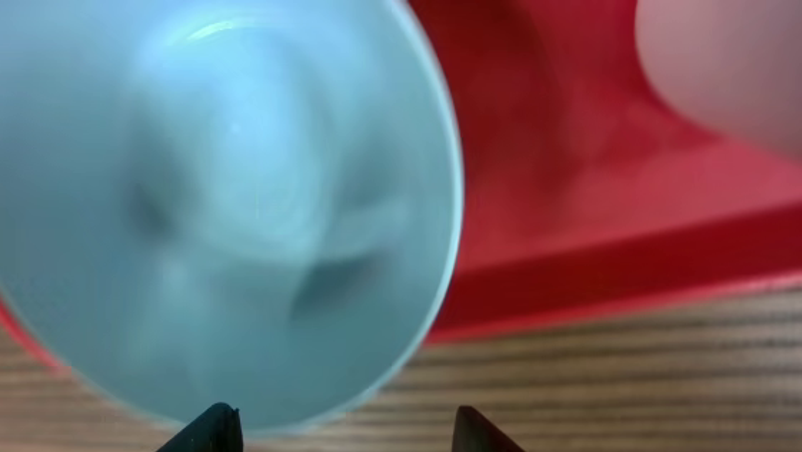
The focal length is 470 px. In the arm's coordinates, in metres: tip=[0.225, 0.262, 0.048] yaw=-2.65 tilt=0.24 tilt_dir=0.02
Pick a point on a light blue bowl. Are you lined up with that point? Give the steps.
Light blue bowl: pixel (197, 200)
Spot straight below the gripper: (381, 307)
Offset right in the image: about -0.060 m
Offset up in the image: about 0.032 m
Image right, in the arm's axes = (cos(yaw), sin(yaw)) = (cos(-2.65), sin(-2.65)) = (-0.882, -0.472)
Image up, in the arm's axes = (-sin(yaw), cos(yaw)) = (0.472, -0.882)
Move = offset right * image right + offset up * image up = -0.060 * (-0.882, -0.472) + 0.032 * (0.472, -0.882) = (0.068, 0.000) m
Target = tip + move = (0.225, 0.262) + (0.068, 0.000) = (0.293, 0.262) m
Length of the move = sqrt(0.068^2 + 0.000^2) = 0.068 m
Lined up (within 0.02 m)? 0.068 >= 0.02, so no
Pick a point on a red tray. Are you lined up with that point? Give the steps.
Red tray: pixel (561, 228)
Spot straight below the gripper: (381, 307)
Offset right in the image: about 0.050 m
Offset up in the image: about 0.030 m
Image right, in the arm's axes = (cos(yaw), sin(yaw)) = (cos(-2.65), sin(-2.65)) = (-0.882, -0.472)
Image up, in the arm's axes = (-sin(yaw), cos(yaw)) = (0.472, -0.882)
Move = offset right * image right + offset up * image up = 0.050 * (-0.882, -0.472) + 0.030 * (0.472, -0.882) = (-0.030, -0.050) m
Target = tip + move = (0.225, 0.262) + (-0.030, -0.050) = (0.195, 0.212) m
Length of the move = sqrt((-0.030)^2 + (-0.050)^2) = 0.058 m
Lined up (within 0.02 m)? 0.058 >= 0.02, so no
